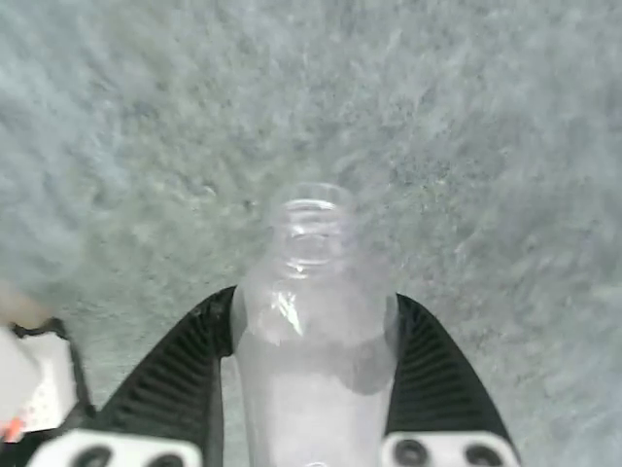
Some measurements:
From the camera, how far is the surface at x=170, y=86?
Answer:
About 6.5 inches from the camera.
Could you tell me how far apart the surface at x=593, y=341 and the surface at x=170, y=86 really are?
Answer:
Looks like 8.3 inches.
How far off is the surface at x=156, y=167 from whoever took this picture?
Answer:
It's about 7.1 inches away.
